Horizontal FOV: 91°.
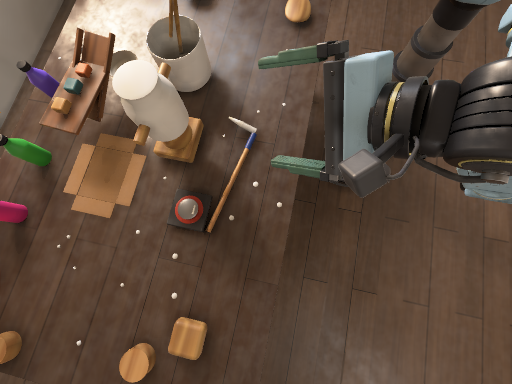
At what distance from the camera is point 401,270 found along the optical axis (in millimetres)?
1446

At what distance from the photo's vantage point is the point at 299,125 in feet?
2.860

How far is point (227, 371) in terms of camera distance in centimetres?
70.2

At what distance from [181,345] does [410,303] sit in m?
1.302

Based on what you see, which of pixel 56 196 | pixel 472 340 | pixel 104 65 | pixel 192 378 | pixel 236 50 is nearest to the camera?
pixel 192 378

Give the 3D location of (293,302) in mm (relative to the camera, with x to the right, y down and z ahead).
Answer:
(213, 627, 1431)

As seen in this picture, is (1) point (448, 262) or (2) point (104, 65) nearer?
(2) point (104, 65)

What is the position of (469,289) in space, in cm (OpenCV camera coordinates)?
(119.2, 54.4, 140.7)

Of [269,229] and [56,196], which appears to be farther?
[56,196]

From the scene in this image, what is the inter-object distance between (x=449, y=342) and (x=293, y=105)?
1504 mm

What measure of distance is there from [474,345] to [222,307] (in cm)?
147.5

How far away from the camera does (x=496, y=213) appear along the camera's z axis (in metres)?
1.499

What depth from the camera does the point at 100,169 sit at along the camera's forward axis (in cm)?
86.0

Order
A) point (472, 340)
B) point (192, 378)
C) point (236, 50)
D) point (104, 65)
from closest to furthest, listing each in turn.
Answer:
point (192, 378), point (104, 65), point (236, 50), point (472, 340)

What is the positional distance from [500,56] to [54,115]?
2.610 m

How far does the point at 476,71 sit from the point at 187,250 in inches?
29.90

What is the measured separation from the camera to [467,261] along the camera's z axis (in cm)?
144.2

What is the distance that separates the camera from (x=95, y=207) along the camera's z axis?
82.6 cm

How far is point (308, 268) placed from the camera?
4.826ft

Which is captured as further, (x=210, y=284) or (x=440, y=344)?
(x=440, y=344)

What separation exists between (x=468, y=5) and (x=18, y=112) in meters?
2.535

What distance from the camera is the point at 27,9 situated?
1803mm

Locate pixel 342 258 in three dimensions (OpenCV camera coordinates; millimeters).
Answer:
(507, 389, 1476)
